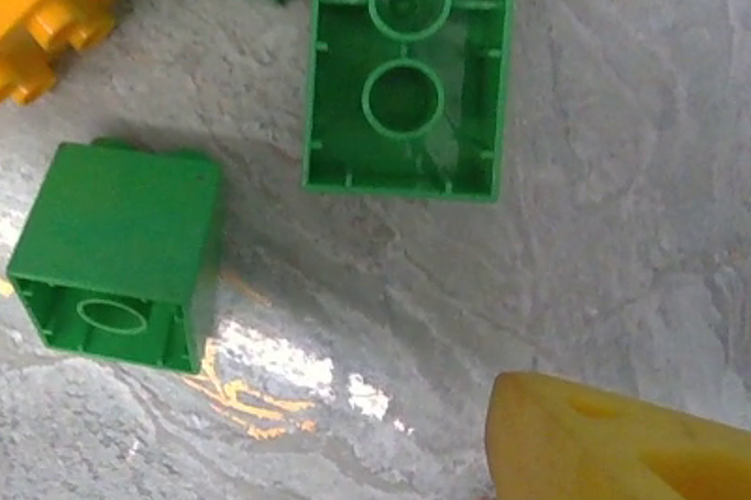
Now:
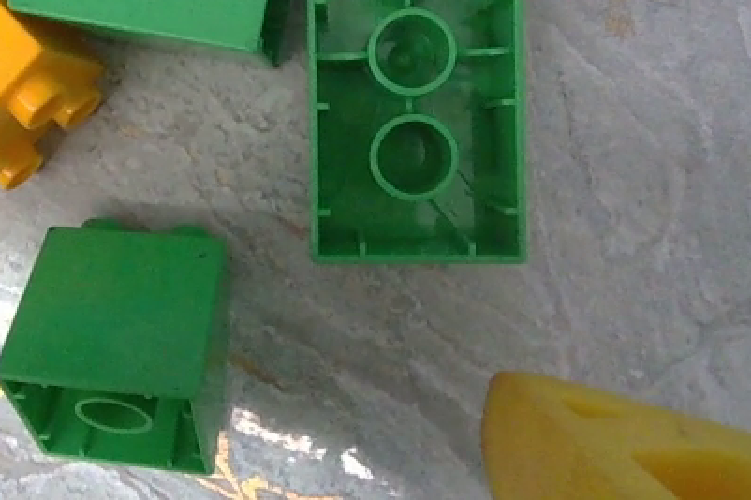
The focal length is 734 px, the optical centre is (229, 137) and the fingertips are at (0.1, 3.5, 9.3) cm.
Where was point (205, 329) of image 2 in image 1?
[200, 245]
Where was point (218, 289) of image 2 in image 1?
[213, 209]
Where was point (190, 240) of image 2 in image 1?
[190, 163]
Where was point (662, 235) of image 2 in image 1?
[628, 186]
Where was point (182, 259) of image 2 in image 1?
[182, 180]
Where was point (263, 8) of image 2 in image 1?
out of view
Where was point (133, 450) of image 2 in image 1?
[128, 348]
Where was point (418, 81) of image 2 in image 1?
[414, 27]
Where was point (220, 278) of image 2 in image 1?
[216, 199]
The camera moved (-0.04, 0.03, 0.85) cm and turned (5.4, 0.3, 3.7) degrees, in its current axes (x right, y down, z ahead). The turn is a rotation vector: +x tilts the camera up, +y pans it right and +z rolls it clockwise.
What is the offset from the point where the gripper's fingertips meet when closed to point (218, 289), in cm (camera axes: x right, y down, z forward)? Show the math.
Same point in image 1: (213, 209)
Lens distortion: small
Corrected for the turn = (213, 209) rotated by (-5.4, -0.3, -3.7) degrees = (216, 281)
Parallax in y = 281 - 289 = -8 px, too small to triangulate
Depth by eye ~ 11.9 cm
Right of the camera = (x - centre x) * depth / focal length = (218 - 229) * 11.9 / 734 = -0.2 cm
Down from the camera = (y - centre y) * depth / focal length = (289 - 137) * 11.9 / 734 = 2.5 cm
From the fingertips = (right, down, depth) - fingertips = (-0.2, 2.5, 11.9) - (0.1, 3.5, 9.3) = (-0.3, -1.0, 2.6) cm
Between the fingers? no
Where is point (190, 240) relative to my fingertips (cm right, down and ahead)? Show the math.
Same point in image 1: (190, 163)
Lens distortion: small
Corrected for the turn = (190, 163) rotated by (-5.4, -0.3, -3.7) degrees = (190, 235)
Parallax in y = 235 - 240 = -5 px, too small to triangulate
Depth by eye ~ 12.4 cm
Right of the camera = (x - centre x) * depth / focal length = (190 - 229) * 12.4 / 734 = -0.7 cm
Down from the camera = (y - centre y) * depth / focal length = (240 - 137) * 12.4 / 734 = 1.7 cm
From the fingertips = (right, down, depth) - fingertips = (-0.7, 1.7, 12.4) - (0.1, 3.5, 9.3) = (-0.8, -1.8, 3.1) cm
Between the fingers? no
